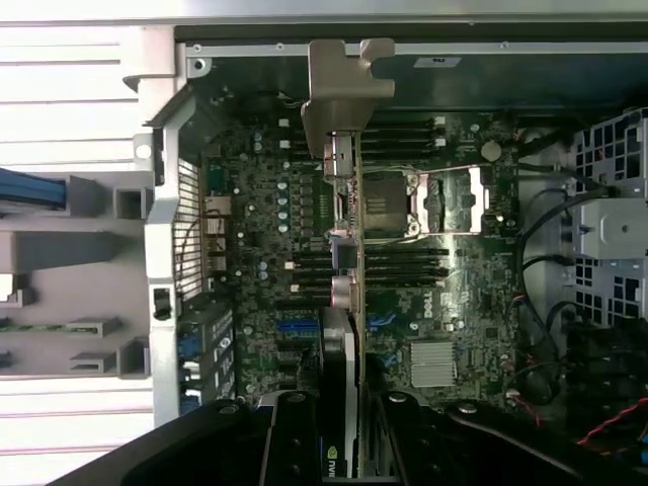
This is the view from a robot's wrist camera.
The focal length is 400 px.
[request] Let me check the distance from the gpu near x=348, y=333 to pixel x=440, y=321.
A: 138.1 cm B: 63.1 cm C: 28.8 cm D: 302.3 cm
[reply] C
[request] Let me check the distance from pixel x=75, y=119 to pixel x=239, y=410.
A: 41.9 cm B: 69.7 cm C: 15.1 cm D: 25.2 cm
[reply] A
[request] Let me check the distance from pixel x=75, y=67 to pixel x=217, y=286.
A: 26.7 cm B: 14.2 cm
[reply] A
